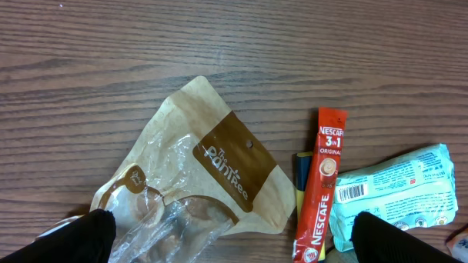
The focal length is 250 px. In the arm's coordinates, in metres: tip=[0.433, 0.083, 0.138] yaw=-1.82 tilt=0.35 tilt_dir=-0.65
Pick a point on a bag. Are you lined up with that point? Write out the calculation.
Bag: at (199, 187)
Where the gripper would land: (215, 160)
Error right in the picture ≈ -0.014 m
Error up in the picture ≈ -0.023 m
Picture right, in the arm's axes = (cos(yaw), sin(yaw)) = (cos(-1.82), sin(-1.82)) = (-0.247, -0.969)
Picture up, in the arm's axes = (-sin(yaw), cos(yaw)) = (0.969, -0.247)
Move = error right × picture right + error up × picture up = -0.014 × (-0.247, -0.969) + (-0.023) × (0.969, -0.247) = (-0.019, 0.019) m
New position = tip + move = (0.433, 0.083) + (-0.019, 0.019) = (0.414, 0.102) m
Length of the move = √((-0.019)² + 0.019²) = 0.027 m
Lined up (within 0.02 m)? 0.027 ≥ 0.02, so no
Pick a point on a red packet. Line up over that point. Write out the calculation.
Red packet: at (321, 185)
Where the gripper would land: (215, 160)
Error right in the picture ≈ 0.095 m
Error up in the picture ≈ -0.027 m
Picture right, in the arm's axes = (cos(yaw), sin(yaw)) = (cos(-1.82), sin(-1.82)) = (-0.247, -0.969)
Picture up, in the arm's axes = (-sin(yaw), cos(yaw)) = (0.969, -0.247)
Move = error right × picture right + error up × picture up = 0.095 × (-0.247, -0.969) + (-0.027) × (0.969, -0.247) = (-0.050, -0.085) m
New position = tip + move = (0.433, 0.083) + (-0.050, -0.085) = (0.383, -0.002) m
Length of the move = √((-0.050)² + (-0.085)²) = 0.099 m
Lined up before moving (within 0.02 m)? 0.099 ≥ 0.02, so no
